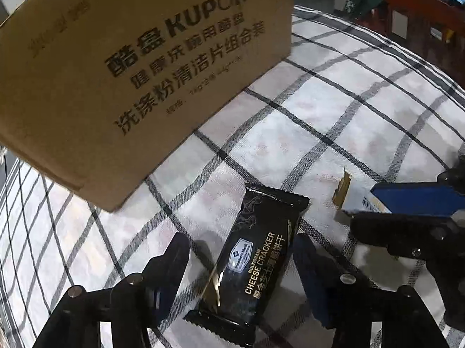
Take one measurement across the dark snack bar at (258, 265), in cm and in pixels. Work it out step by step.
Real size: about 3.4 cm
Endpoints: (221, 251), (279, 273)
Size in the image = sqrt((279 - 221)^2 + (273 - 251)^2) = 62 px
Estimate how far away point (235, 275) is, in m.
0.11
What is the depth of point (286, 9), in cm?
14.4
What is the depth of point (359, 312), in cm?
5.5
